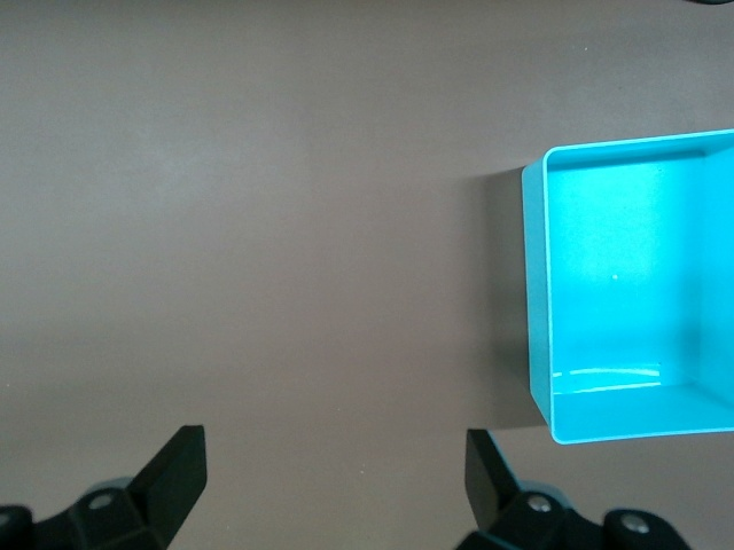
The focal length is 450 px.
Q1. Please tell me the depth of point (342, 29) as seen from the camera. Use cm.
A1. around 52 cm

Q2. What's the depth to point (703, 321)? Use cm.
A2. around 56 cm

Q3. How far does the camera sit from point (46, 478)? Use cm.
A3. around 62 cm

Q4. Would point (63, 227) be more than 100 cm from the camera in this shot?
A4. no

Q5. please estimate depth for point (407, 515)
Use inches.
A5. around 24 in

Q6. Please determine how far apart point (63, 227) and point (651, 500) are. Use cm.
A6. around 87 cm

